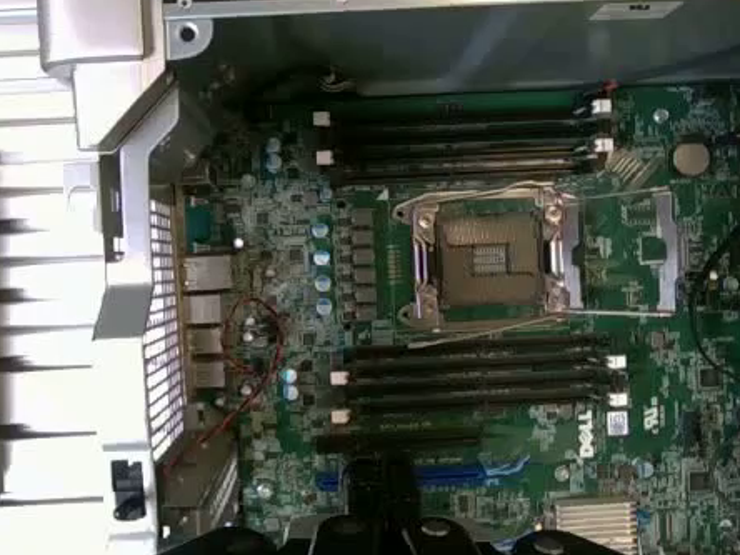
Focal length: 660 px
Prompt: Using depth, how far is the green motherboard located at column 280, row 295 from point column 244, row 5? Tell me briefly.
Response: roughly 179mm

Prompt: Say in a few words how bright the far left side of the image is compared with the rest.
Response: Much brighter, nearly washed out

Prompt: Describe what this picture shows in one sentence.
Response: An opened computer case is seen from above, showing a green Dell motherboard with an open, empty CPU socket between two banks of memory slots, and dark gripper parts at the bottom edge.

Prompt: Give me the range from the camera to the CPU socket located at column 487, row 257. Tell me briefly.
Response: 362mm or so.

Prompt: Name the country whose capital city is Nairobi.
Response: Kenya

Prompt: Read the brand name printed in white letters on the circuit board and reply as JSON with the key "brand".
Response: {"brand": "DELL"}

